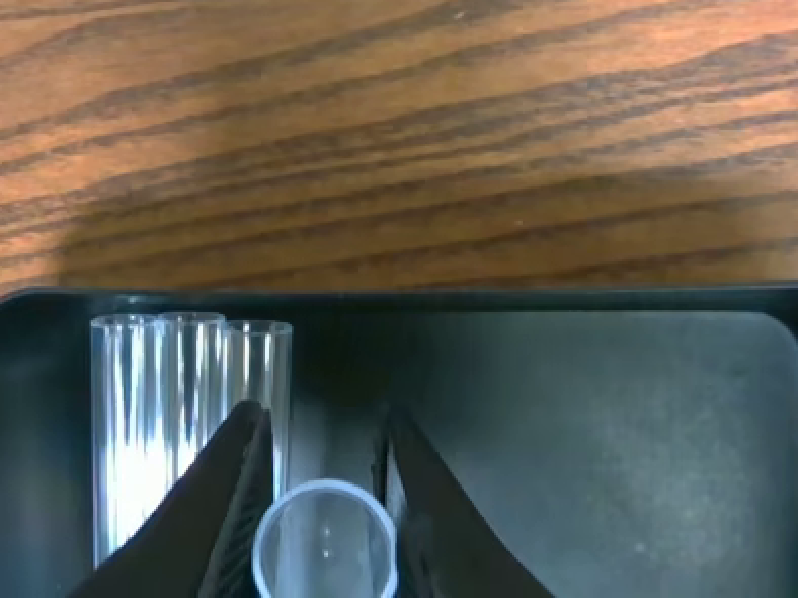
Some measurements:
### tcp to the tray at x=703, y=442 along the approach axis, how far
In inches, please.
1.4

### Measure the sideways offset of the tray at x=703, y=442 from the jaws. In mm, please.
right: 81

